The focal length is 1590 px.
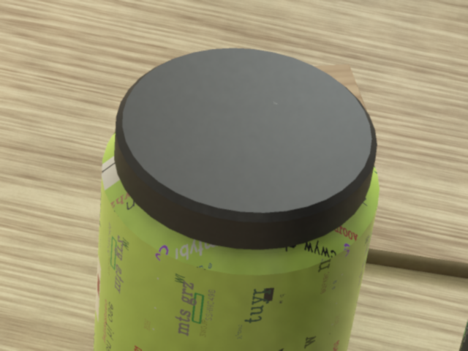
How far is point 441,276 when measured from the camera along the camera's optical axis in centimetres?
60.2

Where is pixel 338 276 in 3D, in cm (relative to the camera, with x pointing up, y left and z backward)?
(-3.1, -3.1, -48.0)

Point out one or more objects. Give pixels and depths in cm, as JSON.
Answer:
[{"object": "jar", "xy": [235, 208], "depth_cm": 45.2}]

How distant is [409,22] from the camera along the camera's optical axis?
0.72 m

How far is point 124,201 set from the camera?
18.69 inches

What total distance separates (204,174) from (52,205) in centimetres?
16.2

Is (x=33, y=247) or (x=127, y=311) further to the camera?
(x=33, y=247)

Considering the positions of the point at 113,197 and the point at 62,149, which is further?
the point at 62,149

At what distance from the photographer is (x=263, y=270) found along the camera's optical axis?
462 millimetres

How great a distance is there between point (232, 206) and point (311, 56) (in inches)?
9.89

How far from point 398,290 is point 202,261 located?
0.15 m

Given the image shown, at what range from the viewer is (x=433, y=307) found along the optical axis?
0.59 metres

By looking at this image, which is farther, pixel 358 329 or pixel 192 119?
pixel 358 329

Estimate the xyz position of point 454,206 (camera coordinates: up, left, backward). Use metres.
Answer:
(-0.012, -0.087, -0.631)

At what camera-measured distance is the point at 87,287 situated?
1.906ft

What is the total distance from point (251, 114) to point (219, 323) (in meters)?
0.06

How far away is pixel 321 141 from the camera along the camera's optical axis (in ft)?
1.56

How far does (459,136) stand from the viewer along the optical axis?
66.3 cm
